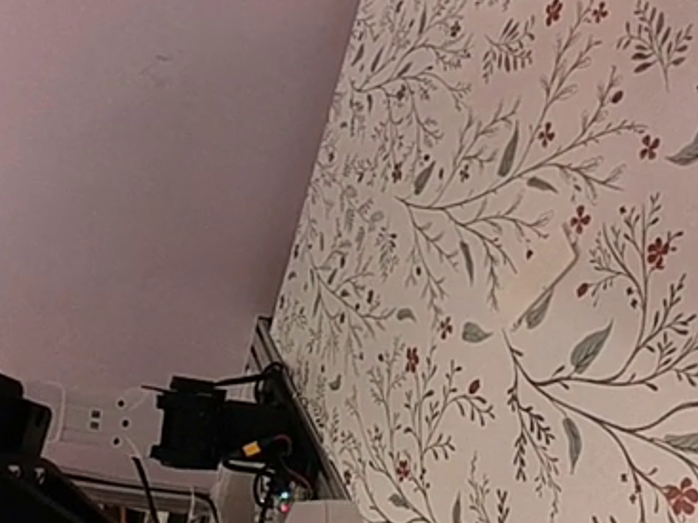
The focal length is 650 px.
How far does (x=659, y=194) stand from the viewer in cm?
26.5

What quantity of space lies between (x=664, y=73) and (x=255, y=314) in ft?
2.114

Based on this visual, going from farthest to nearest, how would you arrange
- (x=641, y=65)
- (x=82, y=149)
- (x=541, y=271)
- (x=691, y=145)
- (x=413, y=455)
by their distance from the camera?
(x=82, y=149) → (x=413, y=455) → (x=541, y=271) → (x=641, y=65) → (x=691, y=145)

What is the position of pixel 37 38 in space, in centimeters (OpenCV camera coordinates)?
(-35.7, -25.3, 65.6)

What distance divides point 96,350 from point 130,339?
0.048 meters

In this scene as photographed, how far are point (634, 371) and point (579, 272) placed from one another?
0.207ft

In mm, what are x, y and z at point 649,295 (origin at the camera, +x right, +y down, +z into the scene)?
(130, 16, 262)

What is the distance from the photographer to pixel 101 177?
0.728 m

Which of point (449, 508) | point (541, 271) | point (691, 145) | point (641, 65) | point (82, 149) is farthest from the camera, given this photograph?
point (82, 149)

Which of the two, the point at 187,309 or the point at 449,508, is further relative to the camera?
the point at 187,309

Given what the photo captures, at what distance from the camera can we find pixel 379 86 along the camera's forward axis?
1.990 ft

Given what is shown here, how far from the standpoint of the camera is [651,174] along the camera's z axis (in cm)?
27.2

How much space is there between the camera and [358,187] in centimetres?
61.1

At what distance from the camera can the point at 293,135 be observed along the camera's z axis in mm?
782

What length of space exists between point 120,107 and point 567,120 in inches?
21.59

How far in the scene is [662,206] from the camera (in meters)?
0.262

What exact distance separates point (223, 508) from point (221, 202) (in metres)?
0.414

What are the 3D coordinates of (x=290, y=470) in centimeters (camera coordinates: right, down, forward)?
(-5.5, 19.9, 59.7)

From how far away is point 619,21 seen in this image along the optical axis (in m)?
0.302

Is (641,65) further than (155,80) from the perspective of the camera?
No

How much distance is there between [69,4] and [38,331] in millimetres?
403

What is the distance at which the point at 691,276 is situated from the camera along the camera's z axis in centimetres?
24.2
